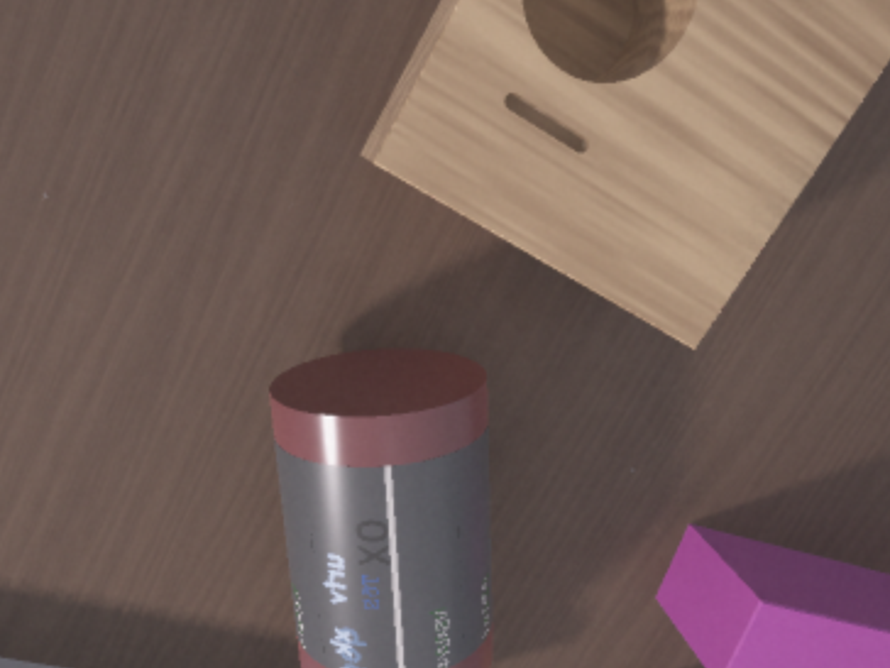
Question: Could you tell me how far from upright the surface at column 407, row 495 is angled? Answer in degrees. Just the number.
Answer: 83

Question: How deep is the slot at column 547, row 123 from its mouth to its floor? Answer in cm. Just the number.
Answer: 0.6

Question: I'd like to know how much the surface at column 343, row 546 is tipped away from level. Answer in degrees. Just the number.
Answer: 26

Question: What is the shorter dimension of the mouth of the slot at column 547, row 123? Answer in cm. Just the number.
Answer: 0.4

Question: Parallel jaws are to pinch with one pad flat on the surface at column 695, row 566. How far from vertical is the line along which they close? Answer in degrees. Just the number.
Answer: 90

